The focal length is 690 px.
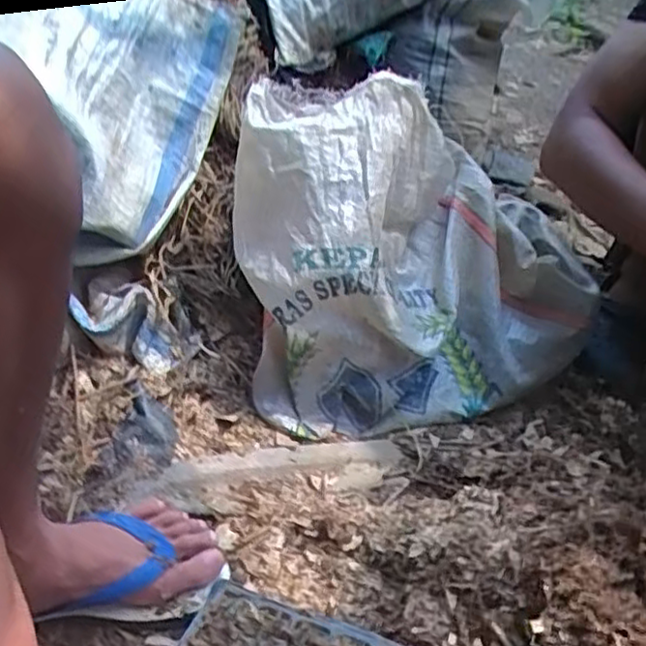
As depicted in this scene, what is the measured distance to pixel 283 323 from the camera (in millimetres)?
790

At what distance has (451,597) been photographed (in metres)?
0.602

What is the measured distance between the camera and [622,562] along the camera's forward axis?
56.2 centimetres

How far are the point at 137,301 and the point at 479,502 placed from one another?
1.565 feet

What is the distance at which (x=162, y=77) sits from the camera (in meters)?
0.956

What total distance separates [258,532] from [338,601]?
11.3cm

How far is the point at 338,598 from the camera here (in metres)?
0.667

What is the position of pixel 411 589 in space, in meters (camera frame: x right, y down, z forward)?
(0.080, 0.242, 0.628)

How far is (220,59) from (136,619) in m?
0.743

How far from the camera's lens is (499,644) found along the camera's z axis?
58.4cm

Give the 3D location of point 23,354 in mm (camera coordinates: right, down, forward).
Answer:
(-190, 20, 438)

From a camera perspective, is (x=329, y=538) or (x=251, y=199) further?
(x=251, y=199)

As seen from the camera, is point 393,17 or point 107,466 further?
point 393,17

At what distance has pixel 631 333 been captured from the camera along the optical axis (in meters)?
1.073

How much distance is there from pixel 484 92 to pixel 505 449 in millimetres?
869

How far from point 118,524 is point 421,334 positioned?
413 millimetres

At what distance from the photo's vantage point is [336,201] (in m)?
0.810

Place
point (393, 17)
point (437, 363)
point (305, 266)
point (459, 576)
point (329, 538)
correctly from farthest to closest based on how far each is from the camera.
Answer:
point (393, 17)
point (437, 363)
point (305, 266)
point (329, 538)
point (459, 576)

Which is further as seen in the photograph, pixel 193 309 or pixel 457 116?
pixel 457 116

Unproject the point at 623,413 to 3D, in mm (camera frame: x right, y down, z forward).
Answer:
(379, 114, 873)

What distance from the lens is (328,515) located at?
28.60 inches

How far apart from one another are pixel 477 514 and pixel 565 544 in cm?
8.3

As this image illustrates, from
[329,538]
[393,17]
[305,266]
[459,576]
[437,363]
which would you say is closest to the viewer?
[459,576]
